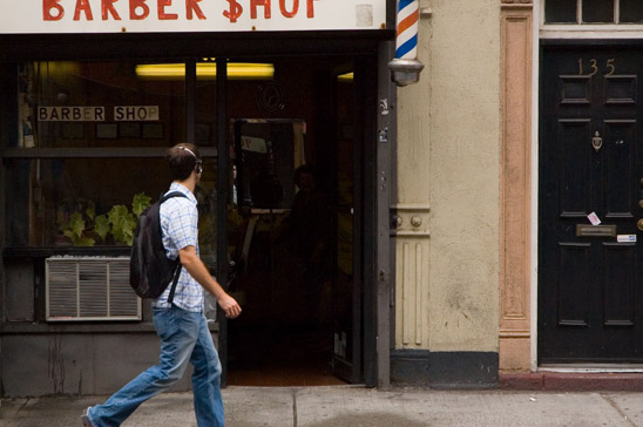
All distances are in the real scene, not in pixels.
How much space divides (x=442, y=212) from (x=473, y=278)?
1.85ft

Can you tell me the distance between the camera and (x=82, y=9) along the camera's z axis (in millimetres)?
8038

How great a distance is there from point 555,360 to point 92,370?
3.64 meters

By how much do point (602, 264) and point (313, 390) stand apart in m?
2.49

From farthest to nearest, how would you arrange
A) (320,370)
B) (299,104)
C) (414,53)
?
1. (299,104)
2. (320,370)
3. (414,53)

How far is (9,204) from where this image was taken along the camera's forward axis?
28.0 ft

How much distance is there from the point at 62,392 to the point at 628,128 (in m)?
4.85

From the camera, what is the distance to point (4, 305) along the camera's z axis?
8449 mm

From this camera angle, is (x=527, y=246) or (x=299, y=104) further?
(x=299, y=104)

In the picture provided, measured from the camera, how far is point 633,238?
28.5ft

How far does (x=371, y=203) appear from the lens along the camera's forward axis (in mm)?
8577

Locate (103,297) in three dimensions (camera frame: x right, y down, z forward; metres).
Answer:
(-1.67, 0.64, 8.45)

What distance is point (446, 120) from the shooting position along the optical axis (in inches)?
334

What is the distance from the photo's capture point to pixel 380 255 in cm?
845

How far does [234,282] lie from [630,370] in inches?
166

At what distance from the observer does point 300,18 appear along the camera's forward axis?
807 cm

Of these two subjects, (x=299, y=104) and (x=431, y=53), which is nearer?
(x=431, y=53)

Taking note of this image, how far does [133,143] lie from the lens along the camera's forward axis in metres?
8.58

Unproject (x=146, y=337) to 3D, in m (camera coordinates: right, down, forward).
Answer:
(-1.35, 0.95, 8.46)

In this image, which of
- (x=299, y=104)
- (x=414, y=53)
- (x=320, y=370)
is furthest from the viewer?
(x=299, y=104)

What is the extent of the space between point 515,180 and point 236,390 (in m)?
2.74

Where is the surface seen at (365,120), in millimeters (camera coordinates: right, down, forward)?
(344, -728, 8597)
